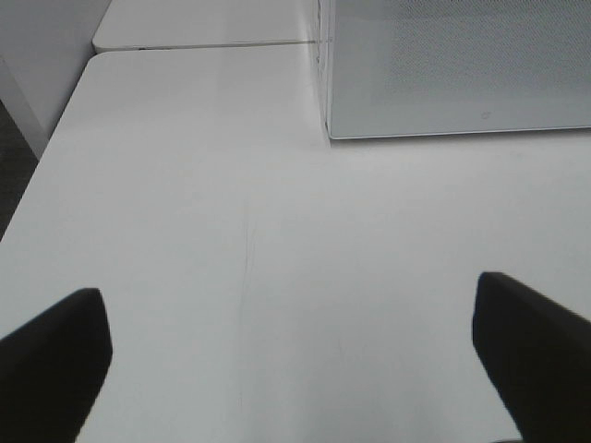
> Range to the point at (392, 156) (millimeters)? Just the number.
530
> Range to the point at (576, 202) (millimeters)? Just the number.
470
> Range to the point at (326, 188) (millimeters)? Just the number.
502
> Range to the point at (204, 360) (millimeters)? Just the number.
378
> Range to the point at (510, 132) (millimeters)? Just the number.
546
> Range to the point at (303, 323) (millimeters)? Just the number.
396
